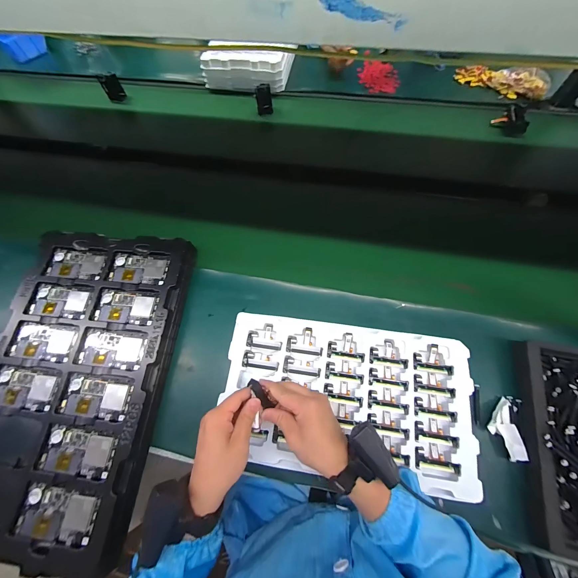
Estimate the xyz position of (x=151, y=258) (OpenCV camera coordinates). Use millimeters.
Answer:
(-291, -64, 555)

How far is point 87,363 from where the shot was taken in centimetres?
48.1

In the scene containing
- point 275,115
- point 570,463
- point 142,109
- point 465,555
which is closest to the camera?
point 465,555

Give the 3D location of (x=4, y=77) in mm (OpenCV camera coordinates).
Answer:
(-1076, -799, 992)

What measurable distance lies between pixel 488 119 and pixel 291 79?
0.594 m

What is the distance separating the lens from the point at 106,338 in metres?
0.497

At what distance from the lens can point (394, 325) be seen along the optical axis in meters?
0.515

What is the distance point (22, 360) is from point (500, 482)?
854mm

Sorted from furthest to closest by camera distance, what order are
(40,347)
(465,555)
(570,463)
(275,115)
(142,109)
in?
1. (142,109)
2. (275,115)
3. (40,347)
4. (570,463)
5. (465,555)

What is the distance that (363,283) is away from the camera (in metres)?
0.647

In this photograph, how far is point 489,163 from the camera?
2.324ft

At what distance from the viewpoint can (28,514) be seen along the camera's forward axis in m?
0.407

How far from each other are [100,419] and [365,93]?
1.053 m

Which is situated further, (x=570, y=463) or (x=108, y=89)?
(x=108, y=89)

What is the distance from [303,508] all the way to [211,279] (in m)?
0.440

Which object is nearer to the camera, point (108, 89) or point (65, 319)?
point (65, 319)

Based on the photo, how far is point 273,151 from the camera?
2.808ft

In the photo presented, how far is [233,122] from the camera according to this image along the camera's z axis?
0.829m

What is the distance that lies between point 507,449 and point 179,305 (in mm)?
627

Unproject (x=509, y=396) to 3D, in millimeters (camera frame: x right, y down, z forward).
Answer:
(381, 185, 452)

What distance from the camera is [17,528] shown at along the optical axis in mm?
401

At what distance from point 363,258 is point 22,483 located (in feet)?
2.487

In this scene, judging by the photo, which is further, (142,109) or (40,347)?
(142,109)
